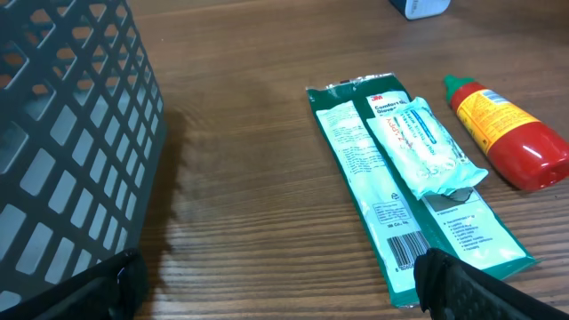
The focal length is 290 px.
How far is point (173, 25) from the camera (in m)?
0.58
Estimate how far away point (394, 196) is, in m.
0.30
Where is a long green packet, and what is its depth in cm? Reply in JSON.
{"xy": [356, 160], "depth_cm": 33.6}
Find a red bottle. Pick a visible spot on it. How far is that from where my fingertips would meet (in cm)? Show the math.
Where the fingertips would meet: at (282, 262), depth: about 9.5 cm
Red bottle: at (507, 133), depth: about 30.0 cm
Ahead = object depth - fingertip depth = 30.0 - 9.5 = 20.5 cm
Right of the fingertips: about 23.4 cm
Down from the fingertips: about -6.2 cm
Straight-line distance = sqrt(ahead^2 + right^2 + down^2) = sqrt(20.5^2 + 23.4^2 + (-6.2)^2) = 31.7 cm
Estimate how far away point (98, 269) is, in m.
0.07
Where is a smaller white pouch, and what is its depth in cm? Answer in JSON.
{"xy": [427, 146], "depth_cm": 30.9}
